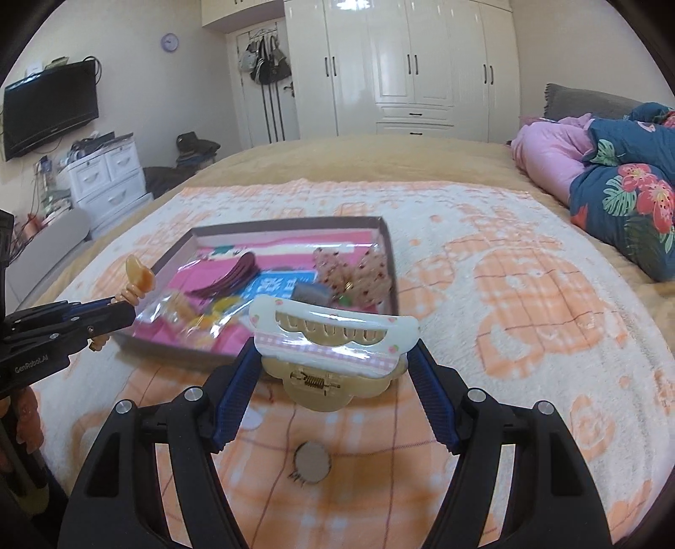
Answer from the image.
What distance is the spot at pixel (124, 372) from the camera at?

192 millimetres.

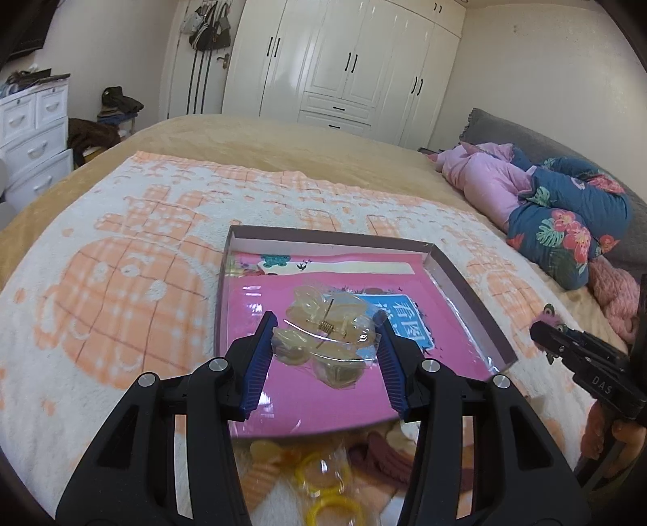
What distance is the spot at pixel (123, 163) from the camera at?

423 millimetres.

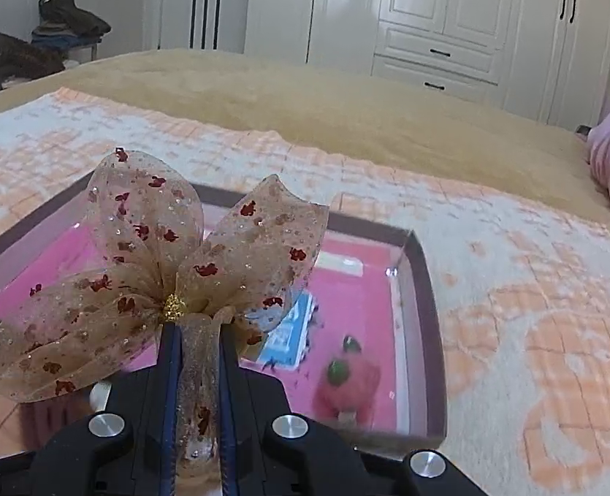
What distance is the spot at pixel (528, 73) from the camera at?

2357 millimetres.

